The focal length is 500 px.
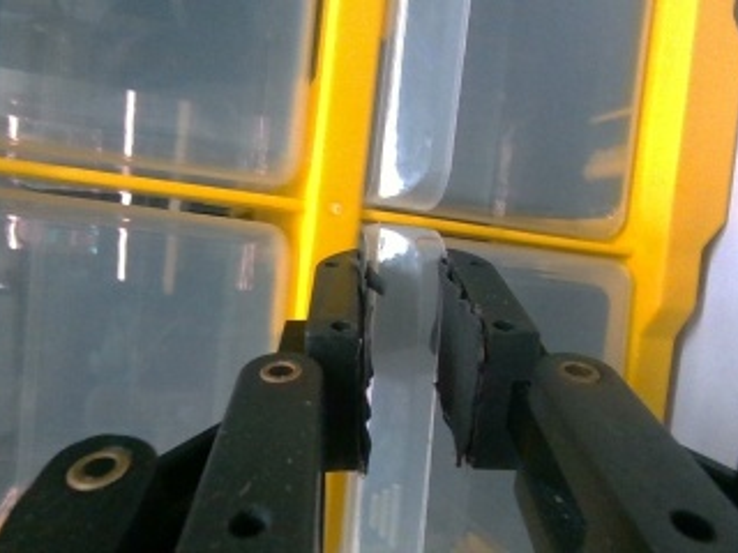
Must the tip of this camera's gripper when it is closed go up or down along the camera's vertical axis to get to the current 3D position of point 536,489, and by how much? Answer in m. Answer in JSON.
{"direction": "down", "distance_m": 0.022}

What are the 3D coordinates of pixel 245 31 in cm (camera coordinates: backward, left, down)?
(-9.9, 2.5, -4.9)

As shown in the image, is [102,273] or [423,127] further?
[423,127]

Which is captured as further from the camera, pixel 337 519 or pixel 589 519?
pixel 337 519

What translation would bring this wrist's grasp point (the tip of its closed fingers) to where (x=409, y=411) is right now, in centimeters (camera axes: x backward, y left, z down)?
(2.3, -0.1, 1.7)

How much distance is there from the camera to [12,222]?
2.90 inches

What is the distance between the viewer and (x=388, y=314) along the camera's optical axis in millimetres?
91

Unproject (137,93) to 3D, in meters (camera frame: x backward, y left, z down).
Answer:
(-0.078, 0.037, -0.029)

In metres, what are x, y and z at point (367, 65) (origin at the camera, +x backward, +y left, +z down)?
(-0.105, 0.000, -0.044)

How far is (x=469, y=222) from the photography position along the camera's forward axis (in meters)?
0.102

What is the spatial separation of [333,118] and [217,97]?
0.090 ft

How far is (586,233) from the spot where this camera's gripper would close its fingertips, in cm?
5.2

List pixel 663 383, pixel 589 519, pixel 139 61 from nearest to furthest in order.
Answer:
pixel 589 519 < pixel 139 61 < pixel 663 383

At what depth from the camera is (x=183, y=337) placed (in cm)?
8.6

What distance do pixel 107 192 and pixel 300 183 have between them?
0.128 ft

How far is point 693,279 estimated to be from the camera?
0.460ft

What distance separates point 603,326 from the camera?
13.2cm

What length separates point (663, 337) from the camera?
14.2 centimetres

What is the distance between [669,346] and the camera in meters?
0.144

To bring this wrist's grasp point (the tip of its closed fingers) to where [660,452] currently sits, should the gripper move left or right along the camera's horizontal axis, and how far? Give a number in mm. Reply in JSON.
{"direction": "right", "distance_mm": 27}

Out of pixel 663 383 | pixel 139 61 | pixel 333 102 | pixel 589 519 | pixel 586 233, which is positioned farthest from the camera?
pixel 663 383

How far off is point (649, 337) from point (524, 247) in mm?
57

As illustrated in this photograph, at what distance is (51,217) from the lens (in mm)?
76

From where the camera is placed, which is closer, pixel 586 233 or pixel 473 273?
pixel 473 273

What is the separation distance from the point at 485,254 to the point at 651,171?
67 millimetres

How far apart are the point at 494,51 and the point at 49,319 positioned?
0.108 metres
